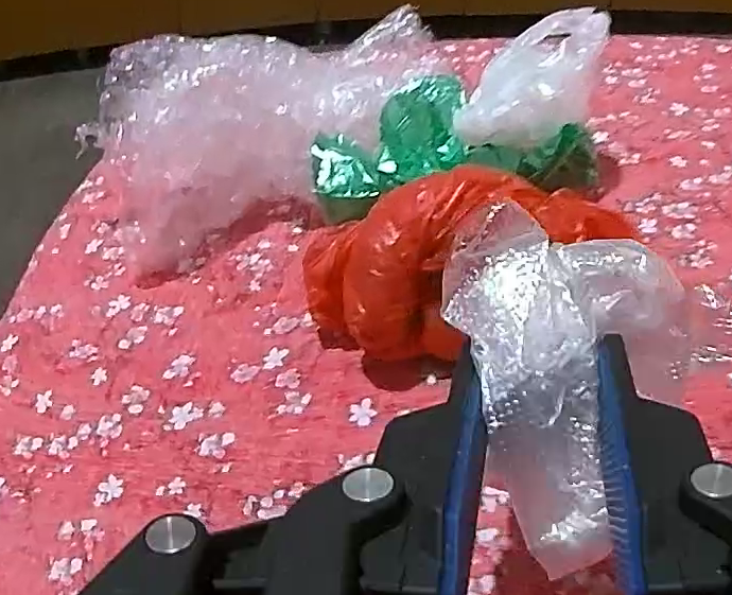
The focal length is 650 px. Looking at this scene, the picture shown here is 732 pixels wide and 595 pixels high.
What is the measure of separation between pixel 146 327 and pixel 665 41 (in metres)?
0.381

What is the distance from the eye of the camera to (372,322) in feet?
0.702

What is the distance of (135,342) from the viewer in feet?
0.853

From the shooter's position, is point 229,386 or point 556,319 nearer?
point 556,319

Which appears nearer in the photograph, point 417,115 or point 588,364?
point 588,364

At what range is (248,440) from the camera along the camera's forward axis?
0.726 feet

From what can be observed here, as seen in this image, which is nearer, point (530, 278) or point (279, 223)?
point (530, 278)

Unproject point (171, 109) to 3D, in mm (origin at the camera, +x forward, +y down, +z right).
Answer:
(262, -75, -86)

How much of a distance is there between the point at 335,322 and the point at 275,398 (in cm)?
3.6

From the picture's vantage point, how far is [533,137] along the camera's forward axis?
0.248m

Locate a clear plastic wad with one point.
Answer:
(546,342)

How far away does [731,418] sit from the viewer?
7.63 inches

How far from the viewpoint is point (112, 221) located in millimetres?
320

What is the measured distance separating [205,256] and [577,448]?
0.716ft

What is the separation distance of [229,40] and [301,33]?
1494 mm

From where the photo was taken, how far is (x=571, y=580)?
0.169 meters

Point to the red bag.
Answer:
[397, 264]

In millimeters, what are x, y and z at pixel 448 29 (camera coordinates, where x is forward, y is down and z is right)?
(1594, -695, 195)

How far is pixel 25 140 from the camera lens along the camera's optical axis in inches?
58.60
